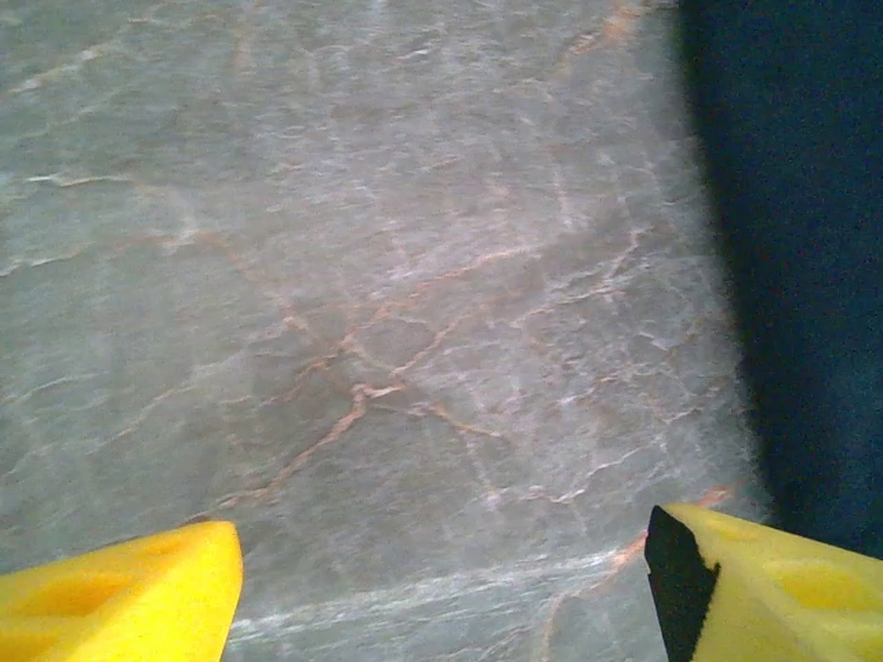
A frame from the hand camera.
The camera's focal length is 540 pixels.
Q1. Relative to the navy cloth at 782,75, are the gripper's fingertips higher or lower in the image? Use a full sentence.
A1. The gripper's fingertips are lower in the image.

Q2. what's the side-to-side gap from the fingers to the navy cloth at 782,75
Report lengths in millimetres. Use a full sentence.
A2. For the fingers to line up with the navy cloth at 782,75, the hand should shift 121 mm to the right.

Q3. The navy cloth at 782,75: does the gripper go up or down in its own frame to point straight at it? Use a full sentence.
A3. In the gripper's own frame, pointing straight at the navy cloth at 782,75 requires the gripper to move up.

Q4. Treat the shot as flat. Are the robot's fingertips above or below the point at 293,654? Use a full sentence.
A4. The robot's fingertips appear above the point at 293,654 in the shot.

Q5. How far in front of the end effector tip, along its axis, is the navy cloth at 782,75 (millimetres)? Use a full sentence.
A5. The approach depth from the fingertips to the navy cloth at 782,75 is about 146 mm.

